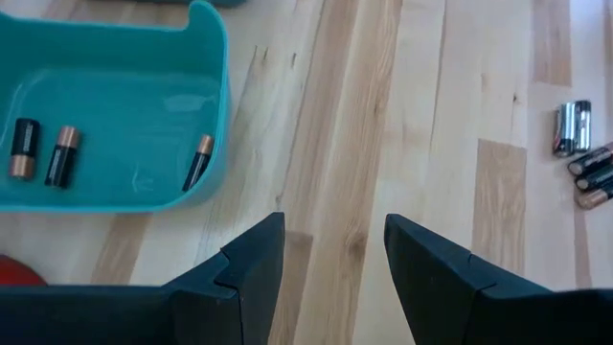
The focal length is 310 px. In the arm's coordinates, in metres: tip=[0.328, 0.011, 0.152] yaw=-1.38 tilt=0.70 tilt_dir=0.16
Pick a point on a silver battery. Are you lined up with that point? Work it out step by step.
Silver battery: pixel (581, 104)
Spot straight below the gripper: (317, 262)
Offset right in the image ≈ 0.243 m
Offset up in the image ≈ 0.138 m
Image right, in the arm's axes = (cos(yaw), sin(yaw)) = (cos(-1.38), sin(-1.38)) = (0.190, -0.982)
Image up, in the arm's axes = (-sin(yaw), cos(yaw)) = (0.982, 0.190)
Move = offset right * image right + offset up * image up = 0.243 * (0.190, -0.982) + 0.138 * (0.982, 0.190) = (0.182, -0.212) m
New position = tip + move = (0.328, 0.011) + (0.182, -0.212) = (0.510, -0.201) m
Distance to move = sqrt(0.182^2 + (-0.212)^2) = 0.279 m
Lined up (within 0.02 m)? 0.279 >= 0.02, so no
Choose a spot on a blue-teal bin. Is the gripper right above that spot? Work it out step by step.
Blue-teal bin: pixel (122, 81)
Spot straight below the gripper: (317, 262)
Offset right in the image ≈ -0.171 m
Offset up in the image ≈ 0.148 m
Image right, in the arm's axes = (cos(yaw), sin(yaw)) = (cos(-1.38), sin(-1.38)) = (0.190, -0.982)
Image up, in the arm's axes = (-sin(yaw), cos(yaw)) = (0.982, 0.190)
Move = offset right * image right + offset up * image up = -0.171 * (0.190, -0.982) + 0.148 * (0.982, 0.190) = (0.113, 0.196) m
New position = tip + move = (0.328, 0.011) + (0.113, 0.196) = (0.441, 0.207) m
Distance to move = sqrt(0.113^2 + 0.196^2) = 0.226 m
Lined up (within 0.02 m)? 0.226 >= 0.02, so no
